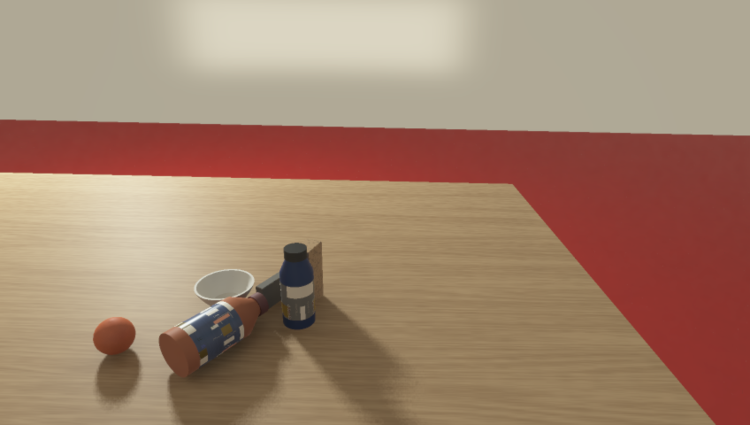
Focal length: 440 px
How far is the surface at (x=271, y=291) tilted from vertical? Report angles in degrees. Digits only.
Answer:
0
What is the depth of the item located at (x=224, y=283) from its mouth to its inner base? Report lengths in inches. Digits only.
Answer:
1.1
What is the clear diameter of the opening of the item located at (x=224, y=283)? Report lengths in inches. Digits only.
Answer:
3.0
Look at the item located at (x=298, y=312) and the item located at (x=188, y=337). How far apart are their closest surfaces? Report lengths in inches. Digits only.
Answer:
0.7
